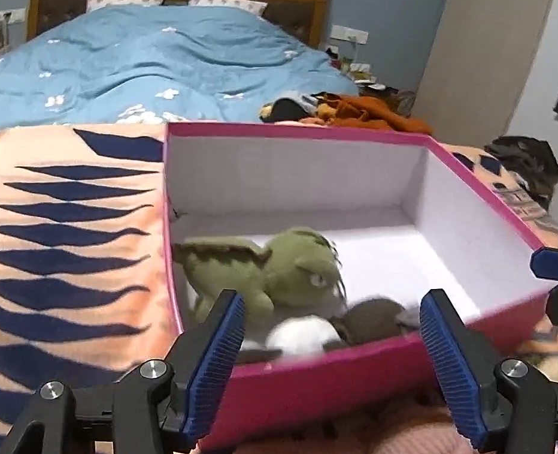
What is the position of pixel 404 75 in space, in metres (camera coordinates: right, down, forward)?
(0.851, -1.053, 2.301)

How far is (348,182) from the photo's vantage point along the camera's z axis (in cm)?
40.1

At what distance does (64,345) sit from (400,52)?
99.06 inches

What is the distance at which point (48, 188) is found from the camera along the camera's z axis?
0.37 meters

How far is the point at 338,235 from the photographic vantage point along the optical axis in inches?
15.37

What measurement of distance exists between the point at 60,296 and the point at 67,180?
6.93 inches

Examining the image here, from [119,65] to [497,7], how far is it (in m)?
1.96

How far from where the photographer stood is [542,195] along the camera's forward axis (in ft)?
4.50

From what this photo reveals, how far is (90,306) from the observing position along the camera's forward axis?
10.54 inches

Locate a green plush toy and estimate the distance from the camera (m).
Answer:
(272,269), 0.269 m

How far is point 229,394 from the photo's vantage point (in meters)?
0.15

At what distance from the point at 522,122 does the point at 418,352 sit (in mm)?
1878

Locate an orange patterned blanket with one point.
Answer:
(33,260)

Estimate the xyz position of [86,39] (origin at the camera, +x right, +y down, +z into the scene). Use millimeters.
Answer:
(-879, -787, 1310)

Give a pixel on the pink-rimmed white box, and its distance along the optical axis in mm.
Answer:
(350, 371), 168 mm

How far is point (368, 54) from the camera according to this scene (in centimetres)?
216.6

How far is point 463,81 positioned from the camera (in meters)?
1.91

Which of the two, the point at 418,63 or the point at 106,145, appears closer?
the point at 106,145

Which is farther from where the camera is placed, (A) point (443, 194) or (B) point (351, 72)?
(B) point (351, 72)

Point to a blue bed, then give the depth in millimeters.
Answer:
(140, 62), 1063 millimeters

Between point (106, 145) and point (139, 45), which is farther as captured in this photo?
point (139, 45)
